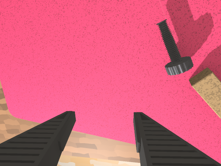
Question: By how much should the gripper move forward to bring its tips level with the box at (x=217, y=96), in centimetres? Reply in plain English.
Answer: The approach-axis offset between the TCP and the box at (x=217, y=96) is 6.2 cm.

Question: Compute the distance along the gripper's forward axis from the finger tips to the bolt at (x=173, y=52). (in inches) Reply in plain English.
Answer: Counting only the direction the gripper points, the bolt at (x=173, y=52) is ahead of the jaw tips by 3.1 in.

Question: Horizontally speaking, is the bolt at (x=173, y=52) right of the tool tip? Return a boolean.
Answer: true

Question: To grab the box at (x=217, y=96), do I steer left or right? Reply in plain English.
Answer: The box at (x=217, y=96) is positioned to the gripper's right.

